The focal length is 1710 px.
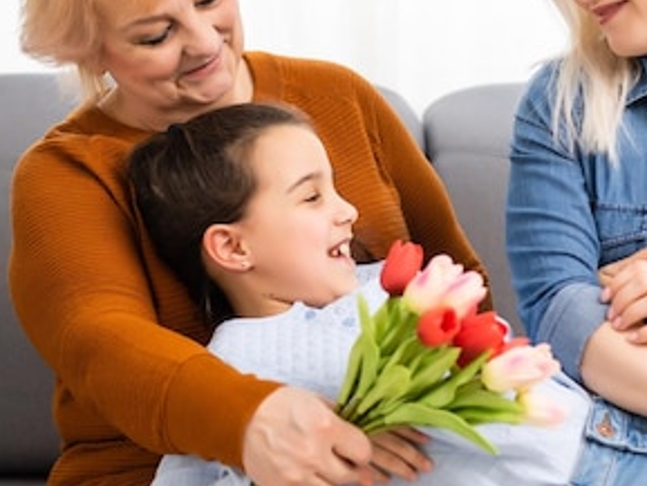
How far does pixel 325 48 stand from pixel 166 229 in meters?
0.99

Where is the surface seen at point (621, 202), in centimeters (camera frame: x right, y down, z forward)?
(36, -5, 202)

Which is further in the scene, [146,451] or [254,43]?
[254,43]

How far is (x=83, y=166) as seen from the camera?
81.7 inches

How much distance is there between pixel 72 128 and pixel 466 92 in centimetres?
83

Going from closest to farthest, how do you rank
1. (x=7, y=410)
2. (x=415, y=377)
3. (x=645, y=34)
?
(x=415, y=377) < (x=645, y=34) < (x=7, y=410)

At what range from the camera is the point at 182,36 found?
206 cm

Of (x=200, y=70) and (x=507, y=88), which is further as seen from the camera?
(x=507, y=88)

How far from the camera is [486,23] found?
2928 millimetres

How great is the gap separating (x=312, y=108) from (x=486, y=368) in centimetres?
73

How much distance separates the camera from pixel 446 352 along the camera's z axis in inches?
62.4

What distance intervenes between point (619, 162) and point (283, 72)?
1.57 ft

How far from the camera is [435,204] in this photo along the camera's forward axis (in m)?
2.23

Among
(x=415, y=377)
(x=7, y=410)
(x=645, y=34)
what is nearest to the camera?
(x=415, y=377)

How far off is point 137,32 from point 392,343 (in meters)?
0.60

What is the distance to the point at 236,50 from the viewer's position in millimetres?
2139

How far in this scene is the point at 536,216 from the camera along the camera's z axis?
2020mm

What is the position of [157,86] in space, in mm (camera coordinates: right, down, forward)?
(-200, -190, 2091)

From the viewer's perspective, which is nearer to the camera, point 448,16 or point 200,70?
point 200,70

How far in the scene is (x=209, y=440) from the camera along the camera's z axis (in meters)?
1.74

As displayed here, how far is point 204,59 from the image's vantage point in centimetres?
207

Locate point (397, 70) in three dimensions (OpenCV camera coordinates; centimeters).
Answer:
(13, -30, 294)

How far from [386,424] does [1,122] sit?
1.19m
